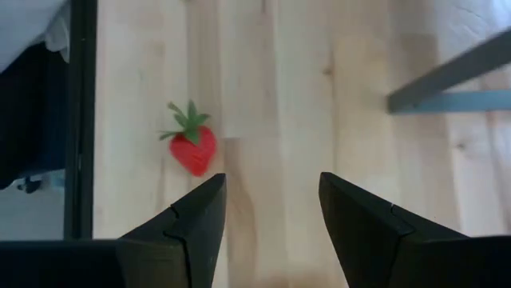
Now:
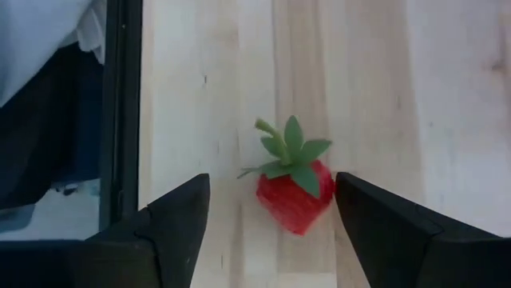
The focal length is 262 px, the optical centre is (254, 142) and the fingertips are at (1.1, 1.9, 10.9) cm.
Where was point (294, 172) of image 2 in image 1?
[190, 134]
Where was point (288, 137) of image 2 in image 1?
[189, 113]
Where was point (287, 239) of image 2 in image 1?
[192, 180]
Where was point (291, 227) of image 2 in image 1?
[193, 171]
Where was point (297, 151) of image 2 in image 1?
[192, 121]
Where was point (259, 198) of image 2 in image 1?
[172, 152]
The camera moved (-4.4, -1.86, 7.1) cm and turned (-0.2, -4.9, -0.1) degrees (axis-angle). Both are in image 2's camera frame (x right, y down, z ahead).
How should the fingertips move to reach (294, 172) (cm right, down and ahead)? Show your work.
Match in image 1: (190, 134)
Lens distortion: small
With the camera's turn undone = (190, 134) rotated by (0.2, 4.9, 0.1) degrees = (213, 133)
Shift in x = 213 - 294 = -81 px
Pixels from centre = 213 - 254 = -41 px
Depth = (focal length * move right - pixels from centre * move ahead) / shift = (262 * (-4.4) - (-41) * 7.1) / (-81) = (-1152.8 - (-291.1)) / (-81) = -861.7 / (-81) = 10.6 cm
Right of the camera = (x - centre x) * depth / focal length = (294 - 254) * 10.6 / 262 = 1.6 cm
Down from the camera = (y - centre y) * depth / focal length = (172 - 142) * 10.6 / 262 = 1.2 cm
Offset = (right, down, depth) - fingertips = (1.6, 1.2, 10.6) - (1.1, 1.9, 10.9) = (0.5, -0.7, -0.3) cm
Between the fingers? yes
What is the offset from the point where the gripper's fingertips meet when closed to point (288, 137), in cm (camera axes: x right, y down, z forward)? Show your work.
Match in image 1: (189, 113)
Lens distortion: small
With the camera's turn undone = (189, 113) rotated by (0.2, 4.9, 0.1) degrees = (212, 112)
Shift in x = 212 - 288 = -76 px
Pixels from centre = 212 - 254 = -42 px
Depth = (focal length * move right - pixels from centre * move ahead) / shift = (262 * (-4.4) - (-42) * 7.1) / (-76) = (-1152.8 - (-298.2)) / (-76) = -854.6 / (-76) = 11.2 cm
Right of the camera = (x - centre x) * depth / focal length = (288 - 254) * 11.2 / 262 = 1.5 cm
Down from the camera = (y - centre y) * depth / focal length = (137 - 142) * 11.2 / 262 = -0.2 cm
Offset = (right, down, depth) - fingertips = (1.5, -0.2, 11.2) - (1.1, 1.9, 10.9) = (0.4, -2.1, 0.3) cm
Between the fingers? no
